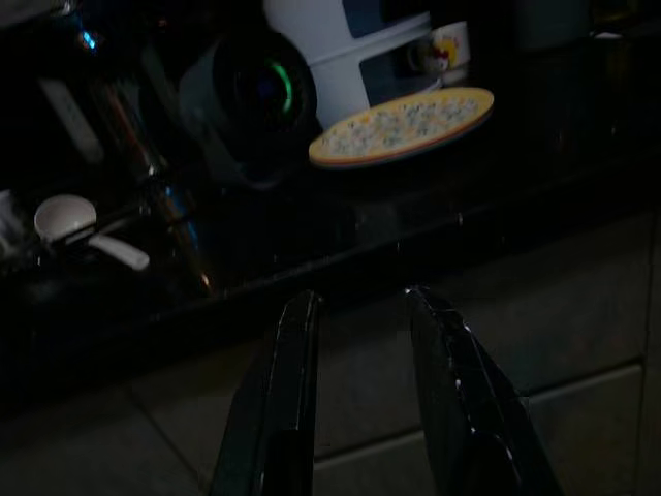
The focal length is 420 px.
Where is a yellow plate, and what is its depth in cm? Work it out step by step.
Pixel: (400, 128)
Endpoints: (310, 158), (493, 97)
Apparent size = √((493 - 310)² + (158 - 97)²) = 193 px
Actual size ≈ 21.1 cm
Distance = focal length · actual size / apparent size = 420 · 21.1 / 193 = 45.9 cm
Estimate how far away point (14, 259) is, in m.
0.553
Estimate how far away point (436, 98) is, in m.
0.538
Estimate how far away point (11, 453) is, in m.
0.377
